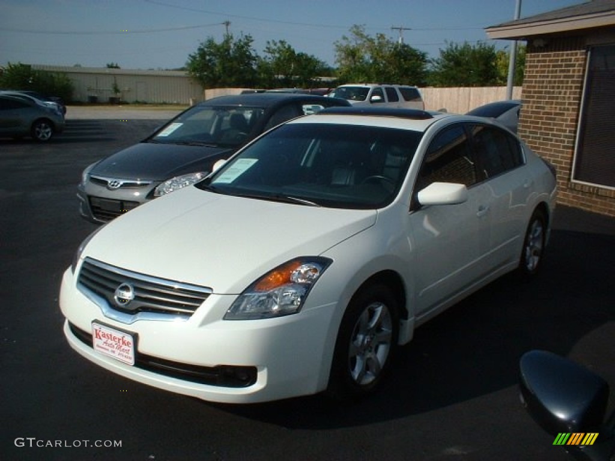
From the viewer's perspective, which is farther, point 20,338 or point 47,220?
point 47,220

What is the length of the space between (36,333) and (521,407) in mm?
3299

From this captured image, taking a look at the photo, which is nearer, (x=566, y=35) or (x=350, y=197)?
(x=350, y=197)

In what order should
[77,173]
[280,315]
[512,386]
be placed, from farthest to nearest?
[77,173] > [512,386] > [280,315]

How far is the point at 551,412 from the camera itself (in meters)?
1.58

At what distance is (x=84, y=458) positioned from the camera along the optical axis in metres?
3.10

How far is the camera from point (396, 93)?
22.6 meters

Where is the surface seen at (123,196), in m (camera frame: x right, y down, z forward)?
(-1.96, -0.36, 6.81)

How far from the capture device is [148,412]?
3.53 metres

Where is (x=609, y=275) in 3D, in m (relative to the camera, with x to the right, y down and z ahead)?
(2.99, 0.44, 6.35)

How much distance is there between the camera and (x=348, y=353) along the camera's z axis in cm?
341

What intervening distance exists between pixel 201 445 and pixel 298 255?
107cm

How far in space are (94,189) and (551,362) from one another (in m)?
6.14

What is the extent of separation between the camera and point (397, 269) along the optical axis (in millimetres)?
3736

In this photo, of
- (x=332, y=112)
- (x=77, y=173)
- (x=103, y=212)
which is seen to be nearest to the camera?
(x=332, y=112)

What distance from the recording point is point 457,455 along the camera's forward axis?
3.18 metres

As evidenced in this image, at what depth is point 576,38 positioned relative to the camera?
364 inches

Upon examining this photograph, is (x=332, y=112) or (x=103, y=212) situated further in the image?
(x=103, y=212)

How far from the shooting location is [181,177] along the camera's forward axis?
6.82 m

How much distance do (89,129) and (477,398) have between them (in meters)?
24.6

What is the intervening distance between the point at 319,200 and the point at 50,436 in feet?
6.65

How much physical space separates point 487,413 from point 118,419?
6.69 ft

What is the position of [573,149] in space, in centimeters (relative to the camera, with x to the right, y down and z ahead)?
(397, -122, 957)
